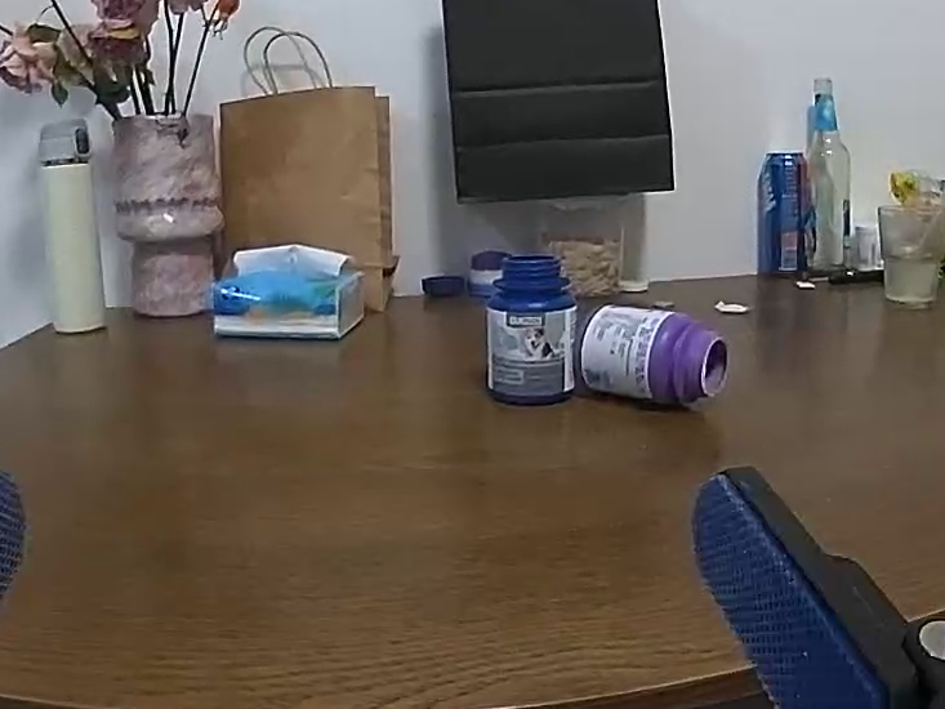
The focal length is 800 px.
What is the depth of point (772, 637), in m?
0.080
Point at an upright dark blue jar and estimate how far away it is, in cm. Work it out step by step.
Location: (533, 329)
Opposite edges: (486, 330), (576, 330)
Size in the image = 576 − 486 = 90 px
Physical size ≈ 6.2 cm
Depth = focal length × physical size / size in the image = 800 × 6.2 / 90 = 55.1 cm
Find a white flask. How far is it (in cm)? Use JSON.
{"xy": [75, 228], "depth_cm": 83.0}
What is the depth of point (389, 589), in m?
0.303
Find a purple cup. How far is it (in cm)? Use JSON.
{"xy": [652, 355], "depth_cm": 48.3}
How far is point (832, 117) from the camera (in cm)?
92.6
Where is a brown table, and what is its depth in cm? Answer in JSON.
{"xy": [337, 516], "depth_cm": 37.6}
